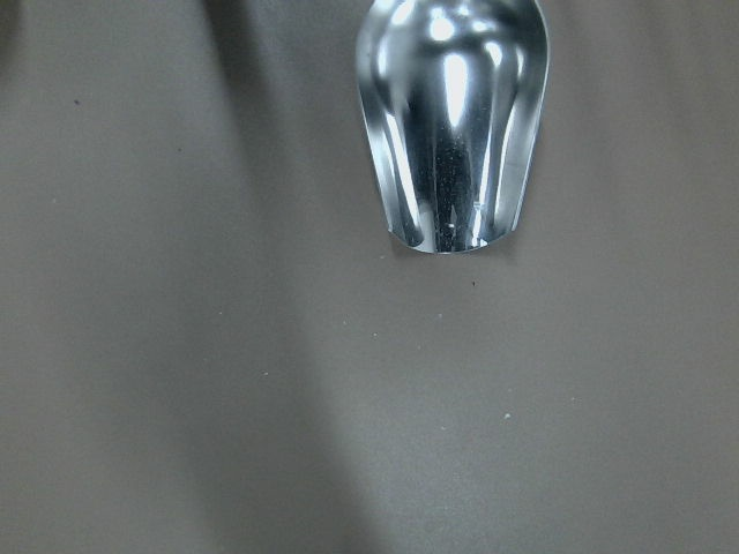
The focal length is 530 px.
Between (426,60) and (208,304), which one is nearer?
(426,60)

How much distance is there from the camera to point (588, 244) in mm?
308

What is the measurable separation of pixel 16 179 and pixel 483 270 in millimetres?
275

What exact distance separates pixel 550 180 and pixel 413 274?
95 mm

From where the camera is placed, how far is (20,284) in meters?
0.309

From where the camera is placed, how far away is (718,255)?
1.012ft

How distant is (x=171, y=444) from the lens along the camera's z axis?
31.2 centimetres

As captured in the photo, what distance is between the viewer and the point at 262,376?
1.020 feet

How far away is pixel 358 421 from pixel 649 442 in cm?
17.1

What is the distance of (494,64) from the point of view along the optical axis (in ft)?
0.892

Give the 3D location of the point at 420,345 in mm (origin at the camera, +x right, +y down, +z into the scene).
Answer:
(29, 41, 310)

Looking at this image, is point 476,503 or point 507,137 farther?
point 476,503

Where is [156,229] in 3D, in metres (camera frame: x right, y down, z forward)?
(-0.124, -0.027, 0.308)

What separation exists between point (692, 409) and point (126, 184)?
354mm

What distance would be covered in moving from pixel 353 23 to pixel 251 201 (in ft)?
0.385

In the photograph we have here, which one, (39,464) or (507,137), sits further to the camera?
(39,464)

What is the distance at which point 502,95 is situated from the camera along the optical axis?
27.5 centimetres

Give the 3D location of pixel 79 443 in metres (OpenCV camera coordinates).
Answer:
(-0.171, 0.099, 0.312)

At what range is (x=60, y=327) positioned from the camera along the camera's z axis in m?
0.310

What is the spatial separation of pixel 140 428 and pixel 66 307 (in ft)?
0.271

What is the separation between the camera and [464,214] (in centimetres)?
29.3
